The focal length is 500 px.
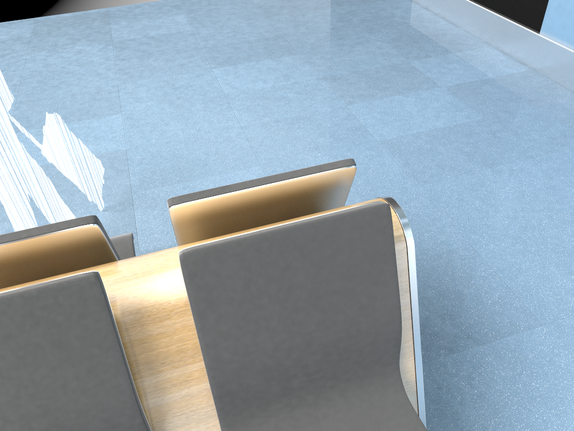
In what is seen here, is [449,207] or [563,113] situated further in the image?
[563,113]

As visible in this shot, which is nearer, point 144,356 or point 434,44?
point 144,356

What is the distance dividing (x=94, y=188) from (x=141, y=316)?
1.60m

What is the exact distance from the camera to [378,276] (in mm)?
1185

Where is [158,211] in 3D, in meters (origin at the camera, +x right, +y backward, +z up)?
(-0.67, -2.60, 0.02)

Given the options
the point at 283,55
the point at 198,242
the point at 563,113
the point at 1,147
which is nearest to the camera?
the point at 198,242

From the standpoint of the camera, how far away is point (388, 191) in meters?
2.65

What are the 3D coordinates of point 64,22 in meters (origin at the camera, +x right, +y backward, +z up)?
(-2.25, -5.04, 1.95)

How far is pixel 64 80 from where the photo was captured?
3.94 meters

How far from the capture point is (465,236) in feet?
7.70

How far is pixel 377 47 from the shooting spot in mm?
4159

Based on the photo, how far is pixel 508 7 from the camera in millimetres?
4328

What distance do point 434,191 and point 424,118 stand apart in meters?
0.78

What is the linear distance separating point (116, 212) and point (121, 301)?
159cm

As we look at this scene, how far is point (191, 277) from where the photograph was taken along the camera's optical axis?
1.06 metres

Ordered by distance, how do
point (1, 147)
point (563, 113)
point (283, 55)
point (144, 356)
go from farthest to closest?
point (283, 55), point (563, 113), point (1, 147), point (144, 356)

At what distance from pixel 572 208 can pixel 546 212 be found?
5.6 inches

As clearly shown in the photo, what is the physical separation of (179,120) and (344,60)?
1483 mm

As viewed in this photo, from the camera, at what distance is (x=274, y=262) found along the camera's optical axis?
3.62ft

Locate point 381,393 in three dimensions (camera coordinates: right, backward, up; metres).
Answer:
(0.25, -1.32, -0.47)

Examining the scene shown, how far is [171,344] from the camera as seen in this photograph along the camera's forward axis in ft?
3.83

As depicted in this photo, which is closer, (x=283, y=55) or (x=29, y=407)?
(x=29, y=407)

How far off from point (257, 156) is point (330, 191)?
5.42 feet
